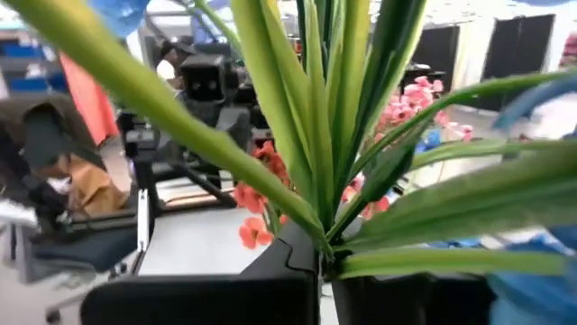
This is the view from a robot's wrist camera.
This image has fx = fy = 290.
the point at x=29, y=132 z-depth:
124.0 cm
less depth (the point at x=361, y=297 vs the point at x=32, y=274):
the point at x=361, y=297
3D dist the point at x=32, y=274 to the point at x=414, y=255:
153.3 cm
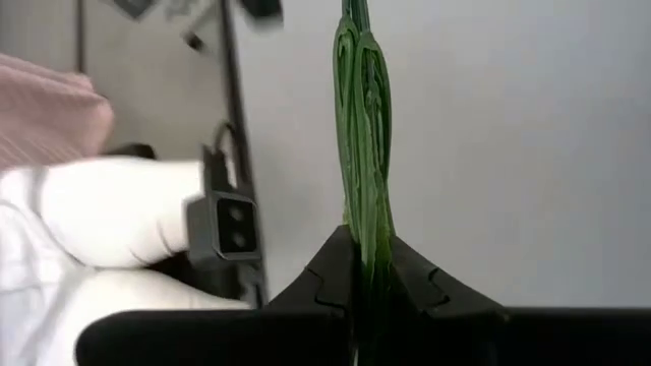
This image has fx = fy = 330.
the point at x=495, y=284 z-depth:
18.6 cm
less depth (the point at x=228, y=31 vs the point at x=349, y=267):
the point at x=349, y=267
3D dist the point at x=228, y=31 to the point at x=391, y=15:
14.8 cm
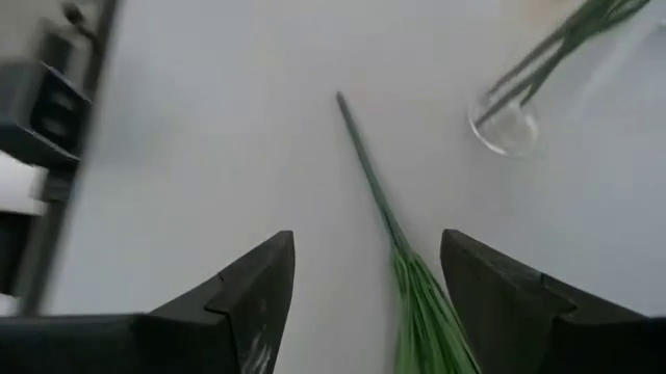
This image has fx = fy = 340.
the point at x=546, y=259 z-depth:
20.7 cm
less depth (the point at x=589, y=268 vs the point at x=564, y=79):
the point at x=589, y=268
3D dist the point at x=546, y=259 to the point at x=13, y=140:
30.5 cm
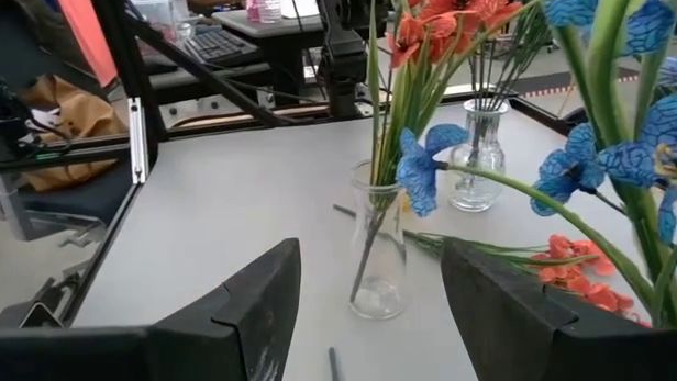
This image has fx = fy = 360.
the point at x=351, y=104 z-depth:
69.0 cm
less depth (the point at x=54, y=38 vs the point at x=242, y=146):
the point at x=242, y=146
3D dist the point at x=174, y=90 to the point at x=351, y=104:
45.4 cm
